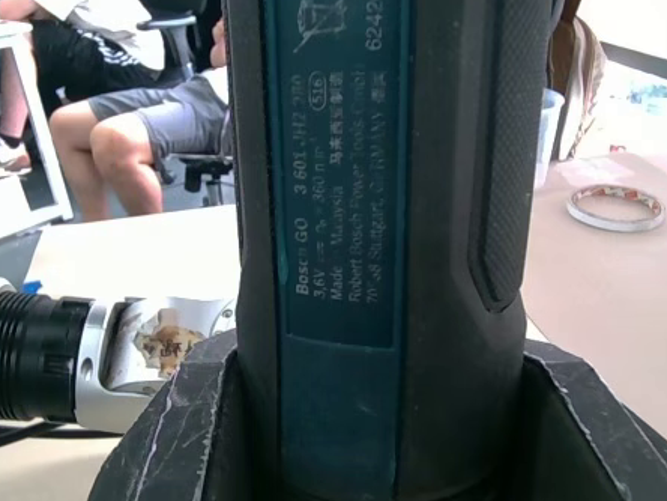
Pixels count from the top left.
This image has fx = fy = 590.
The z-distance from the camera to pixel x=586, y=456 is 62 millimetres.
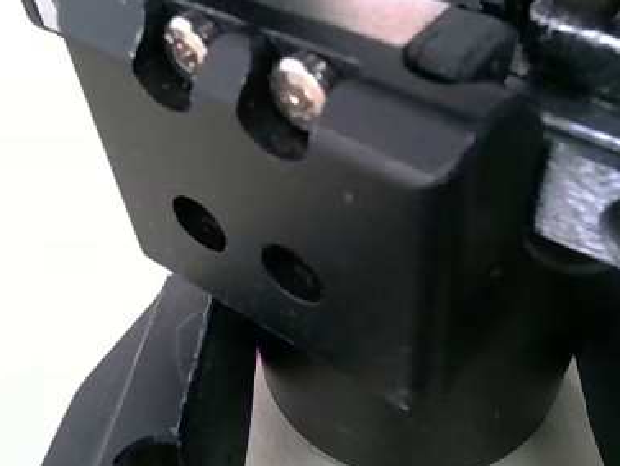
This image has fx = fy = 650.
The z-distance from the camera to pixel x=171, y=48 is 54 millimetres.
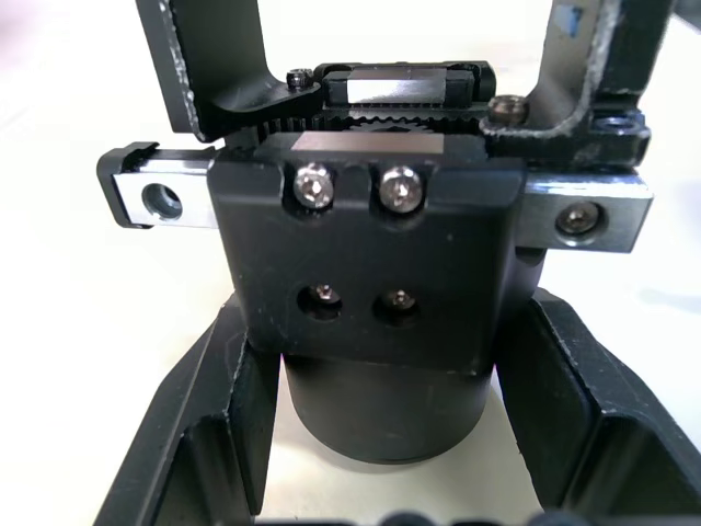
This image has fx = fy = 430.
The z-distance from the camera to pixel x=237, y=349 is 67 millimetres.
